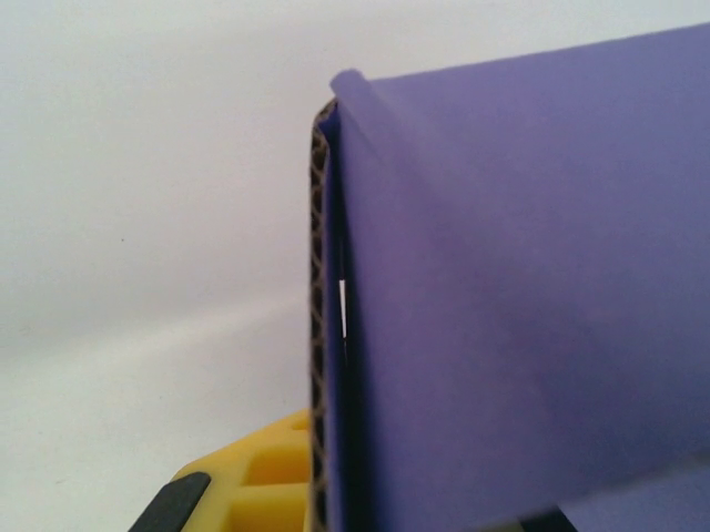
* **the surface at (277, 403)/the surface at (287, 161) closer to camera:** surface at (277, 403)
* **farther item, the surface at (416, 18) vs the surface at (102, 174):** surface at (416, 18)
* **the surface at (92, 261) camera range (millimeters):** 221
* **sensor-to-surface at (140, 314) distance (millimeters):** 218
* **viewer distance to the surface at (224, 323) (millimeters):** 225
* **the surface at (102, 174) to the surface at (416, 18) straight line (millimeters):** 231
